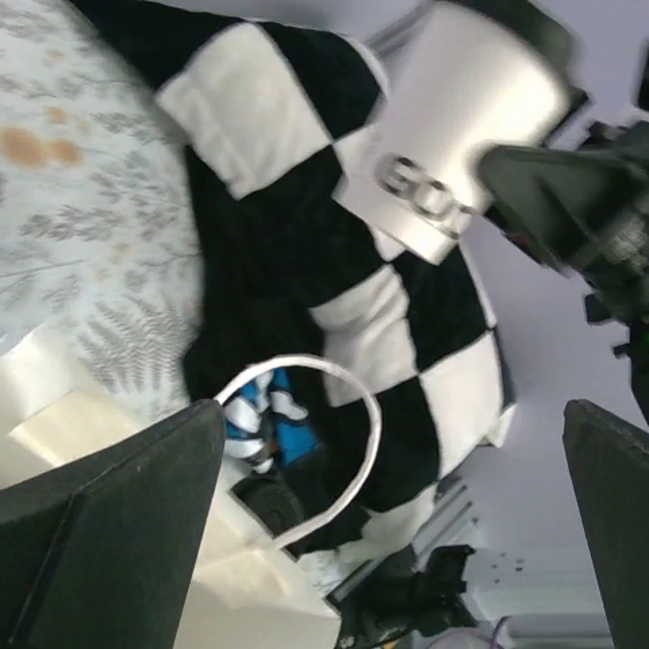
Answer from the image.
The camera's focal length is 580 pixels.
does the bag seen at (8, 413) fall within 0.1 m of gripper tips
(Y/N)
N
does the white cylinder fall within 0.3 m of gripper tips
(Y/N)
Y
